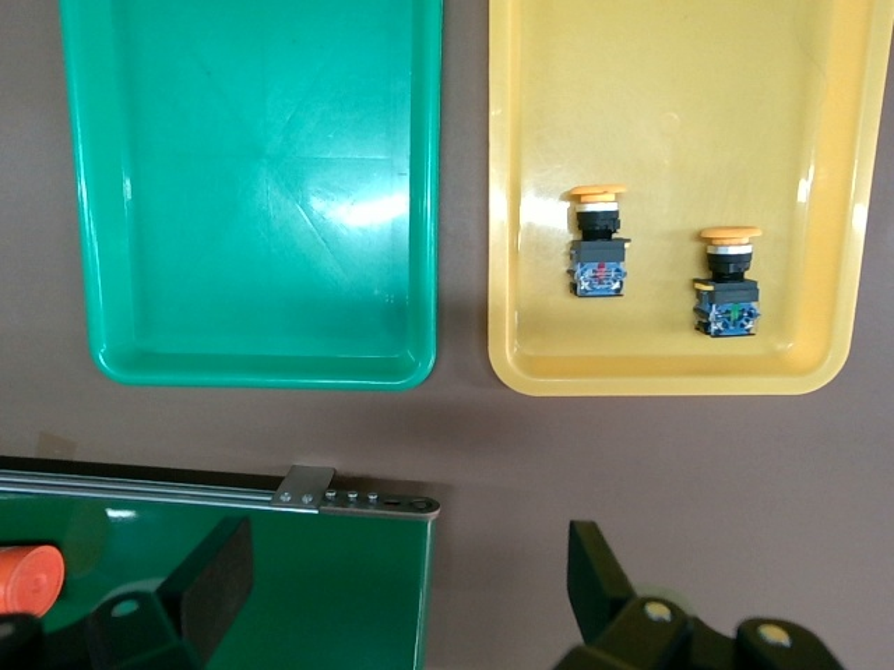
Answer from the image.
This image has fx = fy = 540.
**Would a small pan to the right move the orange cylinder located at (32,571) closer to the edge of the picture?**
Yes.

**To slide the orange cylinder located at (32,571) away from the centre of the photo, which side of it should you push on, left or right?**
Right.

